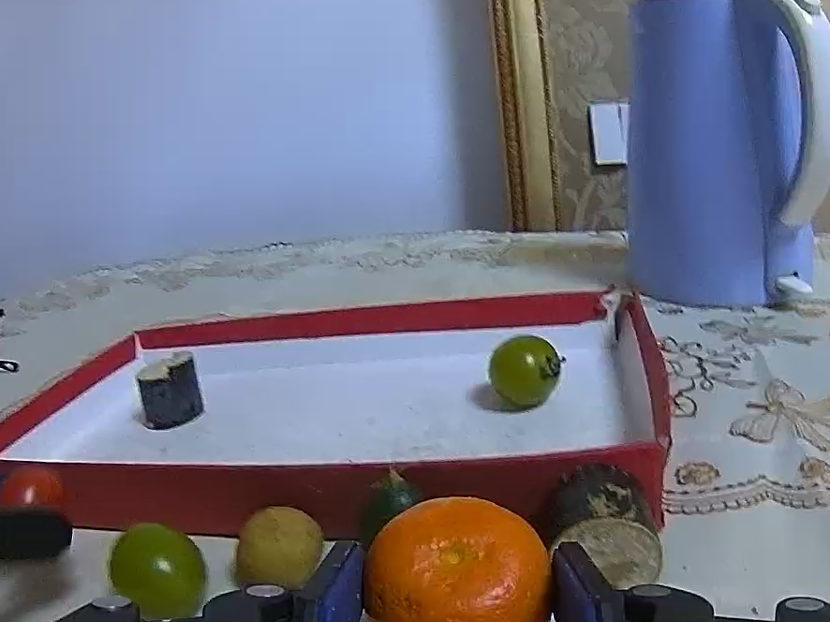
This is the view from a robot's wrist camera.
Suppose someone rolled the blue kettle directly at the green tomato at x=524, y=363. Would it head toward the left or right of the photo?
Left
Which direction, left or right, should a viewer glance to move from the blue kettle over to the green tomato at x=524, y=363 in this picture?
Left
